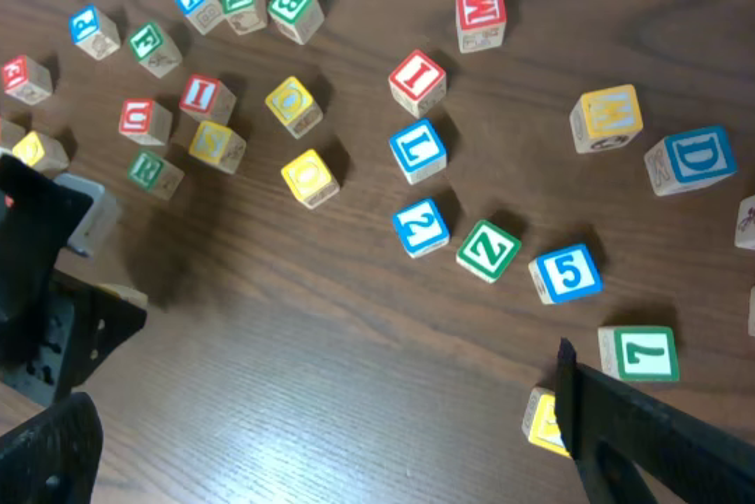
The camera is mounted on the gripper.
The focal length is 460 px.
- If the green block at x=490, y=249 and the yellow block at x=287, y=100 swapped places, which one would move leftward in the picture, the green block at x=490, y=249 or the yellow block at x=287, y=100?
- The green block
- If someone meant to list the green-lettered block at x=639, y=354 and the green block at x=490, y=249 from left to right but mistakenly went right to left, which would they name first, the green block at x=490, y=249 or the green-lettered block at x=639, y=354?
- The green-lettered block
- To avoid crossing, the arm entering from the image's left edge should take which object, the yellow block at x=287, y=100 or the green-lettered block at x=639, y=354?
- The yellow block
